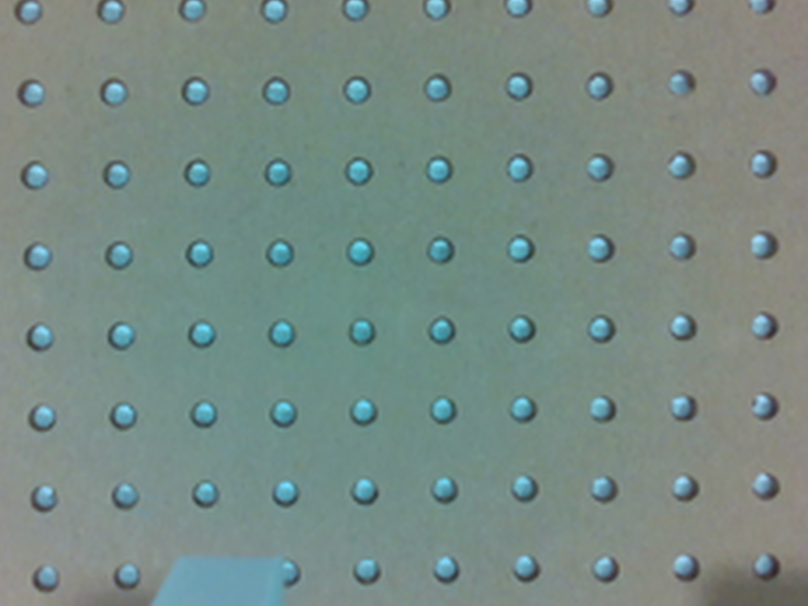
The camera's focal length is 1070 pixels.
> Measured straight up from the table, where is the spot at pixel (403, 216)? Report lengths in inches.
around 0.0 inches
